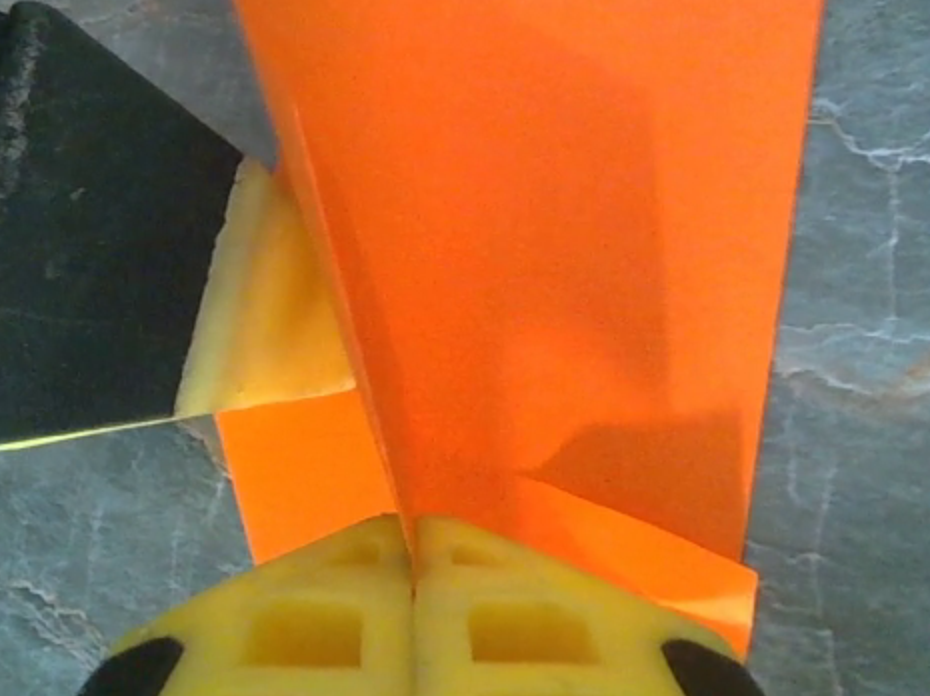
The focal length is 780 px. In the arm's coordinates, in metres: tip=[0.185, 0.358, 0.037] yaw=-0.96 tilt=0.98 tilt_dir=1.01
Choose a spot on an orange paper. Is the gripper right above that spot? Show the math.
Orange paper: at (543, 117)
Going straight down, the gripper lands at: (499, 563)
Gap right in the image ≈ 0.013 m
Gap up in the image ≈ 0.069 m
Image right, in the arm's axes = (cos(yaw), sin(yaw)) = (cos(-0.96), sin(-0.96)) = (0.574, -0.819)
Image up, in the arm's axes = (-sin(yaw), cos(yaw)) = (0.819, 0.574)
Move = gap right * image right + gap up * image up = 0.013 * (0.574, -0.819) + 0.069 * (0.819, 0.574) = (0.064, 0.029) m
Goal = tip + move = (0.185, 0.358) + (0.064, 0.029) = (0.249, 0.387) m
Length of the move = sqrt(0.064^2 + 0.029^2) = 0.070 m
Lined up (within 0.02 m)? 0.070 >= 0.02, so no
